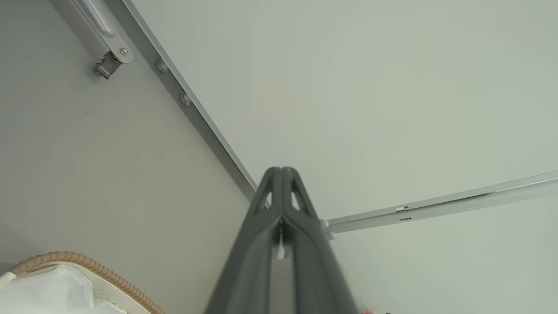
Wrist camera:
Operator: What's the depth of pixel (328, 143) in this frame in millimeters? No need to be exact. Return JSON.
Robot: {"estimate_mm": 752}
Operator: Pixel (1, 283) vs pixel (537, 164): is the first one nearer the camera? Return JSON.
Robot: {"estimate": true}
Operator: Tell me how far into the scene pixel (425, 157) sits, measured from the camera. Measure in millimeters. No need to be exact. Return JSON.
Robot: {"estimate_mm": 738}
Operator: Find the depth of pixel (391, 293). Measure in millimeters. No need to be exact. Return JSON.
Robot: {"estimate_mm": 1146}
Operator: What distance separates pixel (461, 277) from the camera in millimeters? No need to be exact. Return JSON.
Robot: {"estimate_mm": 1020}
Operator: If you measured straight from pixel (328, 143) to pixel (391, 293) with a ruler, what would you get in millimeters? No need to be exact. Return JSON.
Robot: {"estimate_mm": 808}
